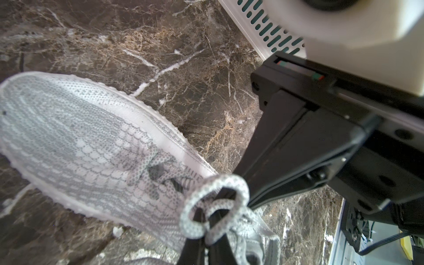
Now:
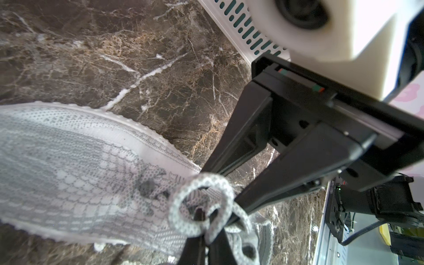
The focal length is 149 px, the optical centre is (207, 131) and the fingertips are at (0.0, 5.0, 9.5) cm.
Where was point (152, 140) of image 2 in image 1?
[168, 129]
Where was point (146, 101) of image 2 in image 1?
[164, 95]
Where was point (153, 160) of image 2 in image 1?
[166, 148]
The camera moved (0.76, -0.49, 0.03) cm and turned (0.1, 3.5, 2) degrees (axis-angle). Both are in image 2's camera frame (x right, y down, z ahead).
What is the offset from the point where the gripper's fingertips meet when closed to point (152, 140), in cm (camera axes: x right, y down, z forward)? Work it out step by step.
Match in image 1: (168, 129)
Lens distortion: small
Corrected for the turn = (168, 129) rotated by (-0.1, -3.5, -2) degrees = (158, 131)
Shift in y = 131 - 140 = -9 px, too small to triangulate
Depth ≈ 13.7 cm
Right of the camera = (x - centre x) * depth / focal length = (152 - 207) * 13.7 / 149 = -5.1 cm
Down from the camera = (y - centre y) * depth / focal length = (140 - 131) * 13.7 / 149 = 0.8 cm
Offset = (right, down, depth) - fingertips = (-5.1, 0.8, 13.7) - (0.0, 5.0, 9.5) = (-5.1, -4.2, 4.2) cm
Between the fingers? no
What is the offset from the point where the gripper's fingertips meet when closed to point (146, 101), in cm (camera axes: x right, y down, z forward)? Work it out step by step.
Match in image 1: (164, 95)
Lens distortion: small
Corrected for the turn = (164, 95) rotated by (-0.1, -3.5, -2) degrees = (153, 96)
Shift in x = 153 - 146 = 7 px, too small to triangulate
Depth ≈ 17.3 cm
Right of the camera ≈ -7.0 cm
Down from the camera ≈ -3.3 cm
Offset = (right, down, depth) - fingertips = (-7.0, -3.3, 17.3) - (0.0, 5.0, 9.5) = (-7.0, -8.3, 7.8) cm
Between the fingers? no
